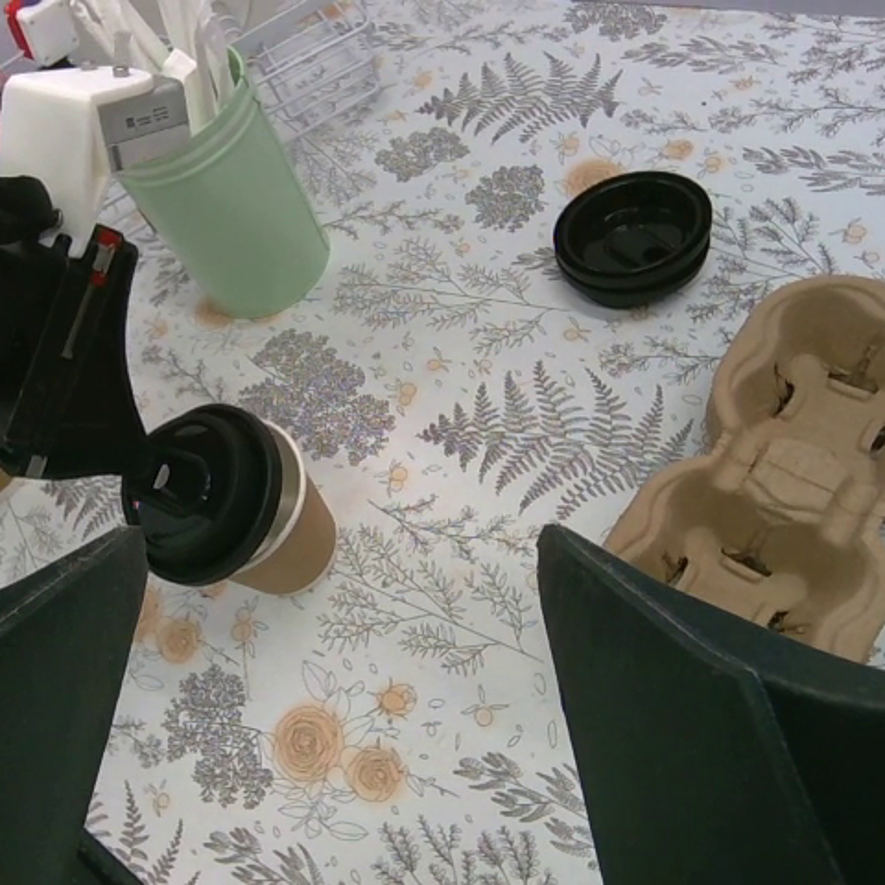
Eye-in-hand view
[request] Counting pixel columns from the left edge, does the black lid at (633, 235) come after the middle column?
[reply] Yes
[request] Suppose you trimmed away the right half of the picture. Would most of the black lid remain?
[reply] No
